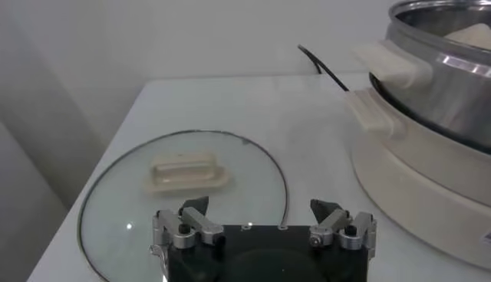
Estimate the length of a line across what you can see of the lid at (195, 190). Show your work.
Physical size ≈ 28.1 cm
Edge pixels: (80, 246), (270, 155)
Size in the image = √((270 − 80)² + (246 − 155)²) = 211 px
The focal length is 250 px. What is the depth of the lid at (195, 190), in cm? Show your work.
Distance from the camera = focal length × physical size ÷ size in the image = 250 × 28.1 ÷ 211 = 33.3 cm
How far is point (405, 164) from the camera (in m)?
0.280
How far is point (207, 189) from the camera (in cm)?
35.8
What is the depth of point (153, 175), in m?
0.327
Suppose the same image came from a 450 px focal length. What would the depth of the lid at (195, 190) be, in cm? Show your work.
Distance from the camera = focal length × physical size ÷ size in the image = 450 × 28.1 ÷ 211 = 59.9 cm
